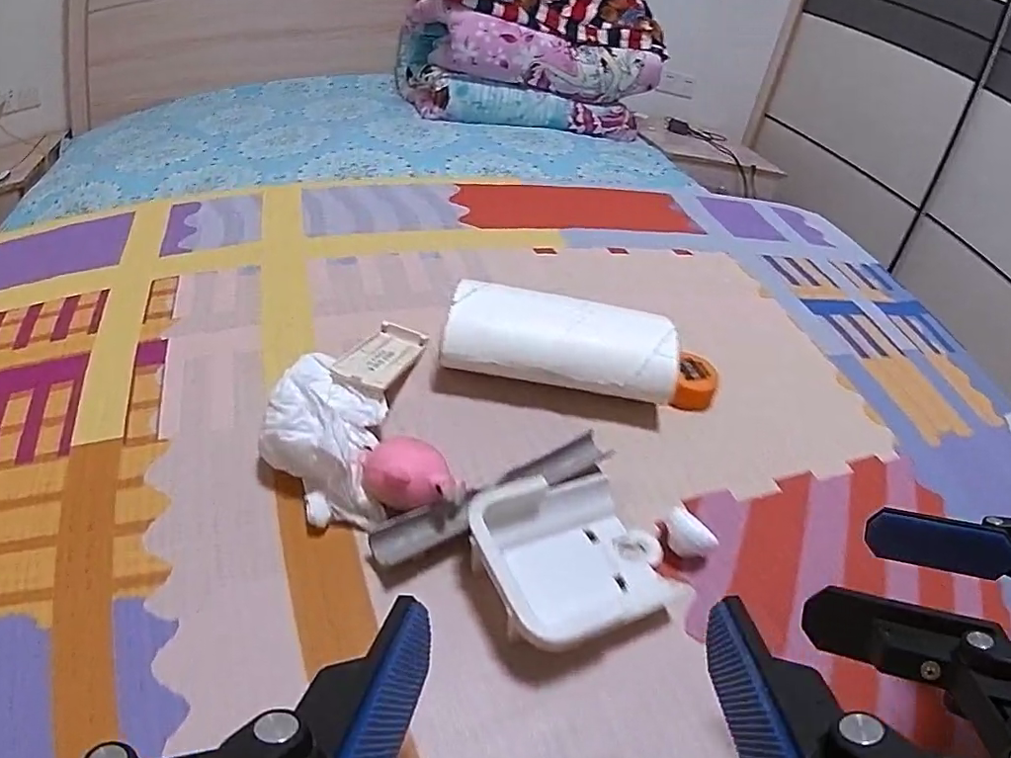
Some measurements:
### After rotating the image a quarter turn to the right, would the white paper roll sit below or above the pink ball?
Below.

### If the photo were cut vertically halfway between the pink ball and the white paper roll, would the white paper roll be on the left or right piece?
Right.

